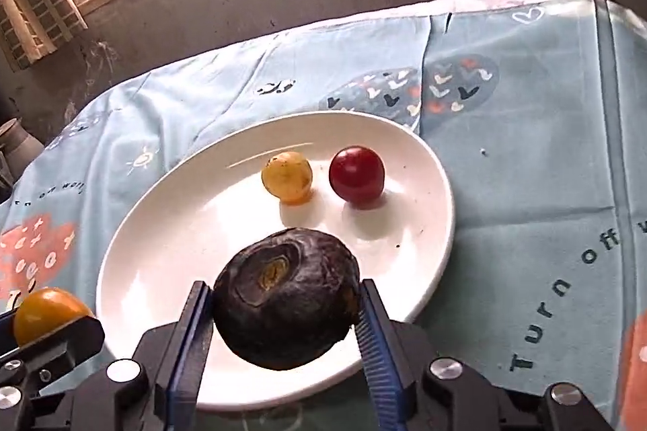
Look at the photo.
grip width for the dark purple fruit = 4.5 cm
